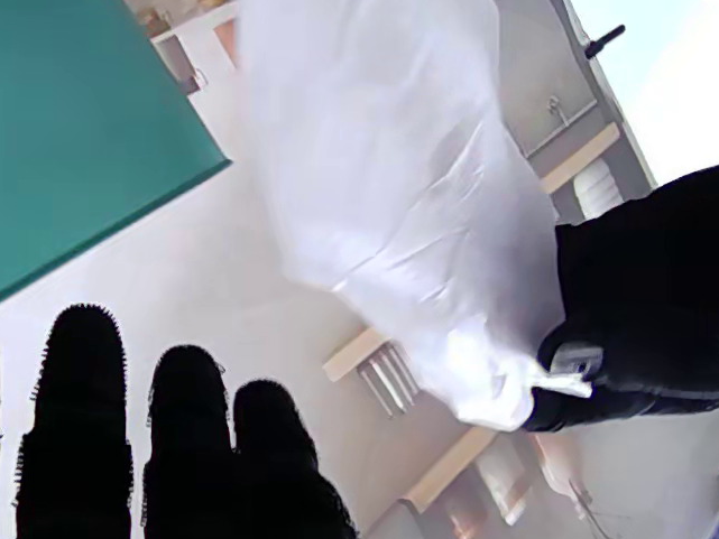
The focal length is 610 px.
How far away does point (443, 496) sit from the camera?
0.881m

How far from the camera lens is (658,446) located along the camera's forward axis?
1216 mm

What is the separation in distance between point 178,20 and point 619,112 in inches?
35.07

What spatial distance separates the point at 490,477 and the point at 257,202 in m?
0.529

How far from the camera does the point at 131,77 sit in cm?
28.0

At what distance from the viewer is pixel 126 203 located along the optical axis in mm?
263

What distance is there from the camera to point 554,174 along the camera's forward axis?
109.6 cm

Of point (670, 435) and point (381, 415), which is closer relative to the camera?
point (381, 415)

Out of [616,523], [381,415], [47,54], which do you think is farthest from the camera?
[616,523]

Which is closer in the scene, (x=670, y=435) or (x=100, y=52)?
(x=100, y=52)

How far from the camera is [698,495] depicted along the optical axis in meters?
1.284

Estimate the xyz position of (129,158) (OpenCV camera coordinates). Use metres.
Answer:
(-0.105, -0.052, 0.269)

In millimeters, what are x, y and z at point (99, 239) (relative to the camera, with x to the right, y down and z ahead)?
(-113, -14, 253)

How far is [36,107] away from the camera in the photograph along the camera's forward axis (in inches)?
9.79

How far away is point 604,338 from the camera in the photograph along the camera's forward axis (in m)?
0.254

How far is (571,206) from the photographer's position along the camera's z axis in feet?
3.651

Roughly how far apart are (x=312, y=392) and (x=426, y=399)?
18.7 centimetres

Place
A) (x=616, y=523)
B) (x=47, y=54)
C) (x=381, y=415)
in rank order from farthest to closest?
(x=616, y=523) → (x=381, y=415) → (x=47, y=54)

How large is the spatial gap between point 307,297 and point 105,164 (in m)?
0.527

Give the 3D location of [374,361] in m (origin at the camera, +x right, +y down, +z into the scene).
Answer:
(0.015, 0.122, 0.832)

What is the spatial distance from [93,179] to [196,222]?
0.457 m

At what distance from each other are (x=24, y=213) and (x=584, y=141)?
41.75 inches
